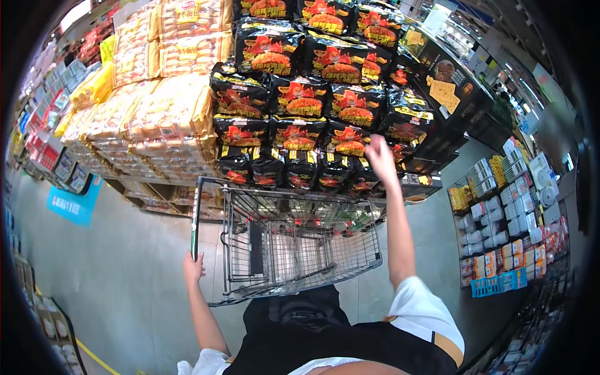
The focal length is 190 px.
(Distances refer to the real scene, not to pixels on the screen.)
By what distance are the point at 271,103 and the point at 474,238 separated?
265.2 cm

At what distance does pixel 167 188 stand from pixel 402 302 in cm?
130.0

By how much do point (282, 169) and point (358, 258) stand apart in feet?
2.265

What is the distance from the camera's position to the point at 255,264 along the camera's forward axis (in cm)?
86.6

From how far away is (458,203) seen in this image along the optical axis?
1895 millimetres

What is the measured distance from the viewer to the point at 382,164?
1.601ft

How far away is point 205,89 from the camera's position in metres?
0.526

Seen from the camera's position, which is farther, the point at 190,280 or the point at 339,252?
the point at 339,252

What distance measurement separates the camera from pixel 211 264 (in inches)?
52.64

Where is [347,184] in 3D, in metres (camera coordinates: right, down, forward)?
(0.223, -0.012, 0.846)

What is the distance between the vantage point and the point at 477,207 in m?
1.546

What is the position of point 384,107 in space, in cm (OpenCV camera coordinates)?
(28.4, -26.1, 55.1)

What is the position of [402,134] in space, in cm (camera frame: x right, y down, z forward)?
(38.5, -19.4, 61.2)

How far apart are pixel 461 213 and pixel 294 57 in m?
2.610

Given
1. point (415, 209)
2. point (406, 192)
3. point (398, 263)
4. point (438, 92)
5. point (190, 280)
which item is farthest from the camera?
point (415, 209)

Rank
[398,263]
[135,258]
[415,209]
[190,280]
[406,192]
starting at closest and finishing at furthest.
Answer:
[398,263] < [190,280] < [406,192] < [135,258] < [415,209]

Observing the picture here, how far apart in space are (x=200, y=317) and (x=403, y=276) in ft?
1.743

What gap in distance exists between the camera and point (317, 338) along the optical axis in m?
0.272

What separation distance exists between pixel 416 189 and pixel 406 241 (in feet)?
2.049

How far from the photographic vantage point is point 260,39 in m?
0.412

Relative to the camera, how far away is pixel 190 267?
1.676ft

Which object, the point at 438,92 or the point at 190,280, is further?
the point at 438,92

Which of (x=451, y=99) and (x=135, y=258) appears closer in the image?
(x=451, y=99)
